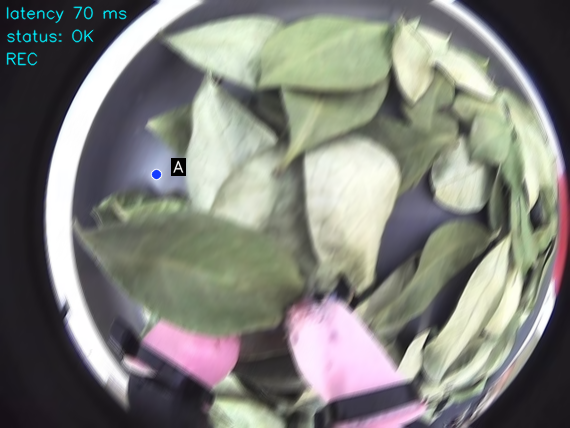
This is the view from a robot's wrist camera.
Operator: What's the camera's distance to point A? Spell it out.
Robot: eleven centimetres
